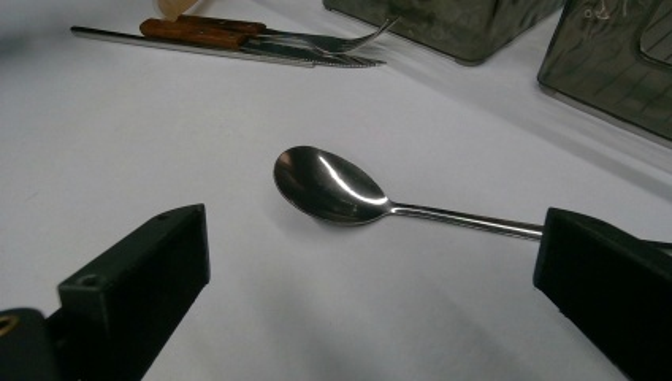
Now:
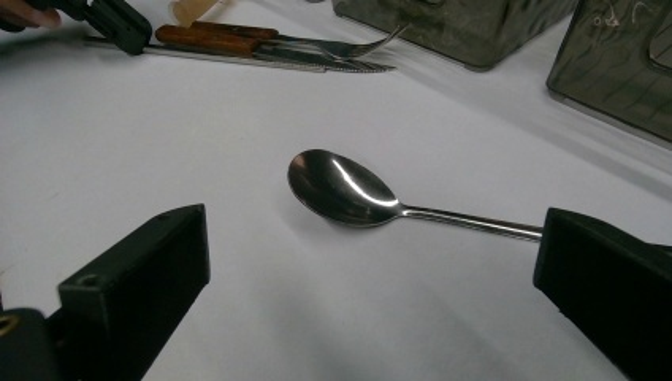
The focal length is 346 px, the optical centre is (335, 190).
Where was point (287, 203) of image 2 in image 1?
[273, 202]
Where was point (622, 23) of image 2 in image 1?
[612, 16]
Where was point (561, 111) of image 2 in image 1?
[552, 106]
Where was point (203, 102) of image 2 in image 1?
[189, 98]
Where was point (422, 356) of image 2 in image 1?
[411, 357]
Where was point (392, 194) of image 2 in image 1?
[381, 191]
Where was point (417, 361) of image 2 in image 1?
[406, 362]
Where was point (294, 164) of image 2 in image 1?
[279, 161]
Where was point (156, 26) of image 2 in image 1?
[140, 19]
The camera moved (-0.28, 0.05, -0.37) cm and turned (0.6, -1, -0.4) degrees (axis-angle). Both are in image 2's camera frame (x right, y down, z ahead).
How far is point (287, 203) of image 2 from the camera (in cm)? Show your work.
Same point in image 1: (273, 202)
Lens distortion: small
Corrected for the turn = (273, 202) rotated by (-0.6, 1, 0.4) degrees = (279, 205)
Disparity in x = 279 - 287 = -8 px, too small to triangulate
Estimated depth ~ 16.2 cm
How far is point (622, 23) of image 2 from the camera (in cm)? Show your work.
Same point in image 1: (612, 16)
Lens distortion: small
Corrected for the turn = (612, 16) rotated by (-0.6, 1, 0.4) degrees = (622, 20)
Disparity in y = 20 - 23 = -3 px, too small to triangulate
Estimated depth ~ 15.1 cm
